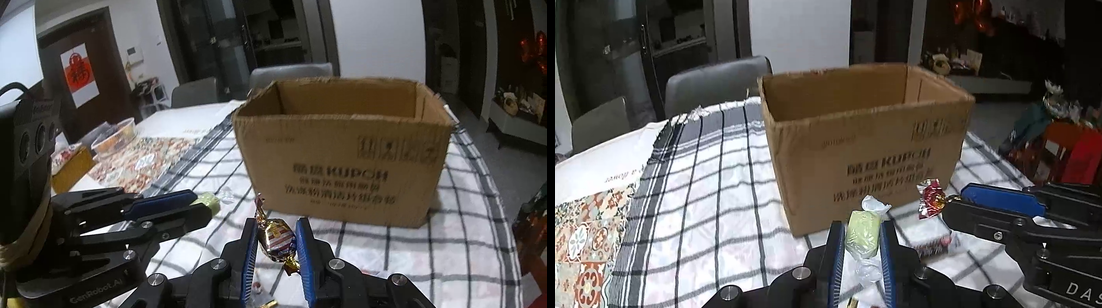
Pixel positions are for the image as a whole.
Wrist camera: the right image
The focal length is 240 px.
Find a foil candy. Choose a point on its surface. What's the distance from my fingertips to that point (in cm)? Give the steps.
Where the fingertips would meet: pixel (861, 229), depth: about 13.1 cm
Foil candy: pixel (930, 197), depth: about 14.2 cm
Ahead = object depth - fingertip depth = 14.2 - 13.1 = 1.1 cm
Right of the fingertips: about 4.2 cm
Down from the fingertips: about -1.6 cm
Total distance = sqrt(ahead^2 + right^2 + down^2) = sqrt(1.1^2 + 4.2^2 + (-1.6)^2) = 4.6 cm
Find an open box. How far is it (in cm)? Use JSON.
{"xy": [864, 137], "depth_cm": 21.9}
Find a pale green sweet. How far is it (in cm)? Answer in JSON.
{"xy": [863, 240], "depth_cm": 12.7}
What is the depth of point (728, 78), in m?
0.607
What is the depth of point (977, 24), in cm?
202.5
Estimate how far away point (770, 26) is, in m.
1.103
